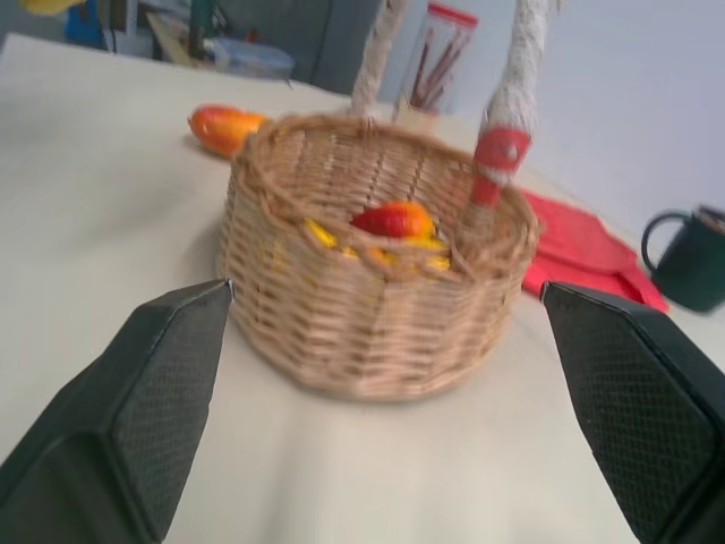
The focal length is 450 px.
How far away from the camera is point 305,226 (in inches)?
7.94

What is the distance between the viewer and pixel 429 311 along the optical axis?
212mm

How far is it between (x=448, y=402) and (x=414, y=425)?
0.103 ft

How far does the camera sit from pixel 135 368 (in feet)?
0.198

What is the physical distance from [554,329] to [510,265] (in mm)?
130

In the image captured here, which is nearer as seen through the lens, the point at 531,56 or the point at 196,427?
the point at 196,427

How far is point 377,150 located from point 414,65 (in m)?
0.281

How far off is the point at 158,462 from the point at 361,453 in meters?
0.174

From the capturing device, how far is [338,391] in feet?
0.779

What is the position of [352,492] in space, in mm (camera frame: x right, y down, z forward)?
(-2, 102, 205)

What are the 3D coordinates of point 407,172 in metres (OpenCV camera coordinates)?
(0.040, -0.080, 0.365)

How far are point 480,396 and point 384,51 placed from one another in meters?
0.241

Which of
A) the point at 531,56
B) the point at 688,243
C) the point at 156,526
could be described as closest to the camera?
the point at 156,526

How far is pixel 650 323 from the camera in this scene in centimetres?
7.1

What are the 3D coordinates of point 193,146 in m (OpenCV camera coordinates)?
(-0.169, -0.127, 0.457)

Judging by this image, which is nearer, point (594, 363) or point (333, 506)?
point (594, 363)

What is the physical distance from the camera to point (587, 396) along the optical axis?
83 millimetres

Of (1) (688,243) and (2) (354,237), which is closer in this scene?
(2) (354,237)

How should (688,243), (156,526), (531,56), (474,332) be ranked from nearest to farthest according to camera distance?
(156,526) → (531,56) → (474,332) → (688,243)

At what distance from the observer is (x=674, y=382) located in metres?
0.062

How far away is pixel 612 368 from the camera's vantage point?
0.075 m

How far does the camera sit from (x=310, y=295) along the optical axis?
0.215 metres

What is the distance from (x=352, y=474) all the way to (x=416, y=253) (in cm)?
11.0
